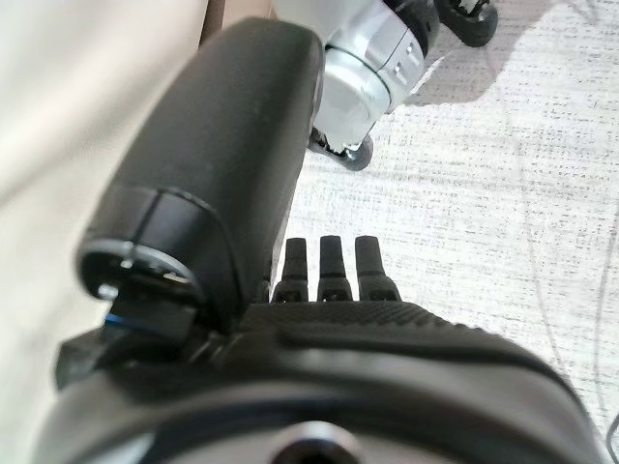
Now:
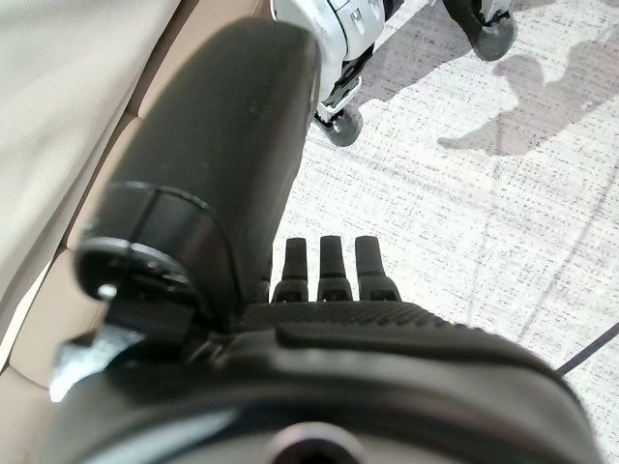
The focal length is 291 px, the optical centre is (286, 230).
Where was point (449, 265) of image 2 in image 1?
[505, 252]
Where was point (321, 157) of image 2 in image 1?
[343, 183]
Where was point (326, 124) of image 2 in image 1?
[340, 154]
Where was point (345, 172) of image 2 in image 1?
[371, 191]
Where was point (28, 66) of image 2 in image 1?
[73, 207]
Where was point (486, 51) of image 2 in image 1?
[475, 39]
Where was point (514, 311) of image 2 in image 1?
[583, 279]
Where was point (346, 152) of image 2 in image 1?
[366, 172]
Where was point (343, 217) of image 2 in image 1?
[383, 234]
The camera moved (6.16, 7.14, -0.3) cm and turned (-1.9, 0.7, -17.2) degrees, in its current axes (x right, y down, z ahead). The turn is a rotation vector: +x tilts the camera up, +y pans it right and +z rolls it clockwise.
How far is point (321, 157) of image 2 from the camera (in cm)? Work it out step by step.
Match in image 1: (343, 183)
Lens distortion: small
Without the rotation = (343, 183) rotated by (1.9, -0.7, 17.2) degrees = (352, 192)
Shift in y = 192 - 157 = 35 px
Pixels from centre = 192 - 230 = -38 px
Depth = (focal length * move down - pixels from centre * move ahead) / shift = (291 * 7.14 - (-38) * (-0.3)) / 35 = (2077.74 - 11.4) / 35 = 2066.34 / 35 = 59.0 cm
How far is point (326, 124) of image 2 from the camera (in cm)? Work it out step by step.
Match in image 1: (340, 154)
Lens distortion: small
Without the rotation = (340, 154) rotated by (1.9, -0.7, 17.2) degrees = (358, 163)
Shift in y = 163 - 124 = 39 px
Pixels from centre = 163 - 230 = -67 px
Depth = (focal length * move down - pixels from centre * move ahead) / shift = (291 * 7.14 - (-67) * (-0.3)) / 39 = (2077.74 - 20.1) / 39 = 2057.64 / 39 = 52.8 cm
